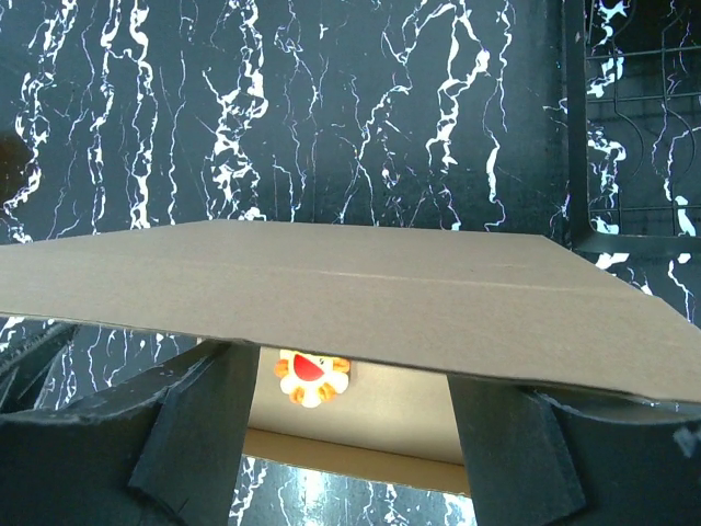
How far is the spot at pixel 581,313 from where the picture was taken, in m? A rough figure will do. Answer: 0.12m
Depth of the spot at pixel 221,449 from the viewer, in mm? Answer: 106mm
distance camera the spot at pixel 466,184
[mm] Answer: 372mm
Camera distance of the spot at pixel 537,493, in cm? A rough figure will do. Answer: 7cm
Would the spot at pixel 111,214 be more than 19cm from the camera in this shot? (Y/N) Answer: Y
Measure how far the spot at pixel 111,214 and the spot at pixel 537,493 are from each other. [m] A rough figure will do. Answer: 0.50m
